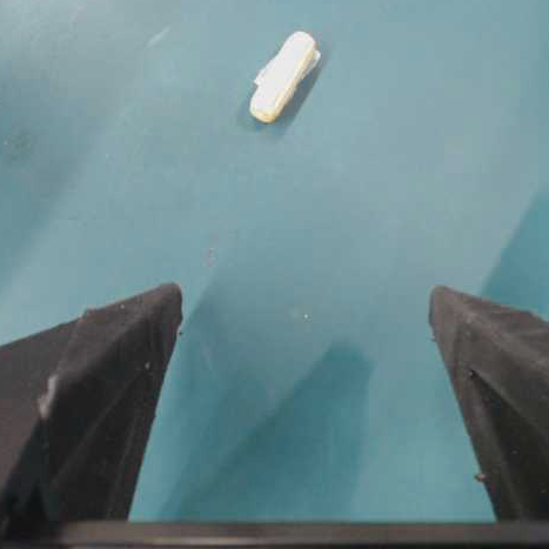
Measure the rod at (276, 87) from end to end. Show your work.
Real span: about 2.6 cm
Edges: (256, 119), (311, 34)
Span in pixels = sqrt((311 - 256)^2 + (119 - 34)^2) = 101 px
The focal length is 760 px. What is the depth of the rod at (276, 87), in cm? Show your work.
Distance from the camera = focal length * real span / span in pixels = 760 * 2.6 / 101 = 19.6 cm
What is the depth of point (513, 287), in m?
0.193
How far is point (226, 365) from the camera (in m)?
0.179
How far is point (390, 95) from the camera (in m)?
0.200
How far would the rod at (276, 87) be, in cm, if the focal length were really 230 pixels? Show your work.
Distance from the camera = focal length * real span / span in pixels = 230 * 2.6 / 101 = 5.9 cm
